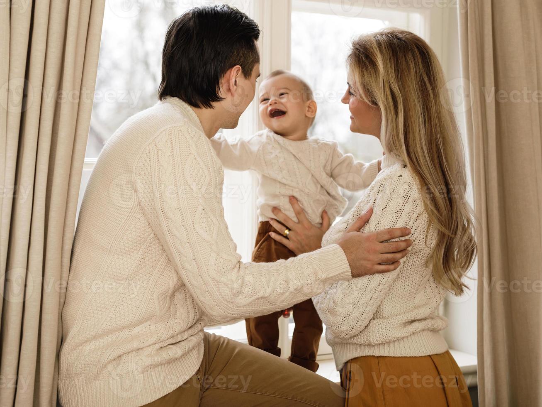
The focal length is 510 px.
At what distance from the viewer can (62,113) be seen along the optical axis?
1187mm

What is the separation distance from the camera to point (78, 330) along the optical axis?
117cm

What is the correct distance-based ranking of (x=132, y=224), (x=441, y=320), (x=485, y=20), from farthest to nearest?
(x=485, y=20) > (x=441, y=320) > (x=132, y=224)

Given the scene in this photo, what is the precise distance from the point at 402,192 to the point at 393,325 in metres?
0.35

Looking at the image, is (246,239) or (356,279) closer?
(356,279)

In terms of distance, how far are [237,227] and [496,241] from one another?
3.14ft

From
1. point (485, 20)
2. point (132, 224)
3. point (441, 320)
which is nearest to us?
point (132, 224)

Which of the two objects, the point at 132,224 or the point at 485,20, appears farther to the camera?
the point at 485,20

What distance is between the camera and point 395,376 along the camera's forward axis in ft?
4.29

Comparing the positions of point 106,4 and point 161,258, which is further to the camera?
point 106,4

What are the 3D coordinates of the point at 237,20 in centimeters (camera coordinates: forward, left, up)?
(136, 9, 49)

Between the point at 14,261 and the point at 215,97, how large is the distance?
640 mm

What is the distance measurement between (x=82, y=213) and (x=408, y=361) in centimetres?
91

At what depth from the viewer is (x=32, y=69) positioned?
3.81 feet

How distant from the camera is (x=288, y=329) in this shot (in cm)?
205

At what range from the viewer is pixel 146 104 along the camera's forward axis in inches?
74.8

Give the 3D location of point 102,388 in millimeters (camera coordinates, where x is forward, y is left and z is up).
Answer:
(1138, 380, -416)

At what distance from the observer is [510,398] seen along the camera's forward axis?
185 centimetres

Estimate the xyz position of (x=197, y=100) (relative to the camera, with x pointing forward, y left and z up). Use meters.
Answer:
(1.35, 0.20, 0.28)

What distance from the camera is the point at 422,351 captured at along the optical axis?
1.34m

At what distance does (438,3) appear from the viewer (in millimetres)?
2267

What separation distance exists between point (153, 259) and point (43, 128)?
0.40 metres

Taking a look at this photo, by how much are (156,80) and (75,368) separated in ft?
3.71
